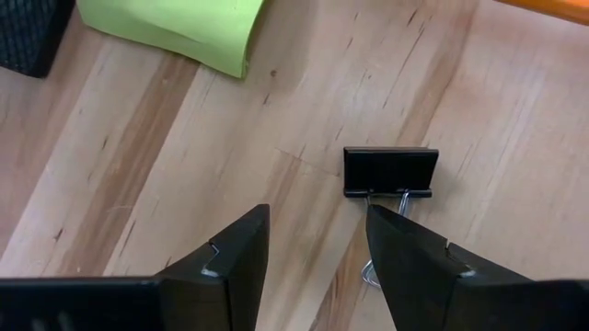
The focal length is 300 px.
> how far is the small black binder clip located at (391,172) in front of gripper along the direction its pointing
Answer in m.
roughly 0.007 m
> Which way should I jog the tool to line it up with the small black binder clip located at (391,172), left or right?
right
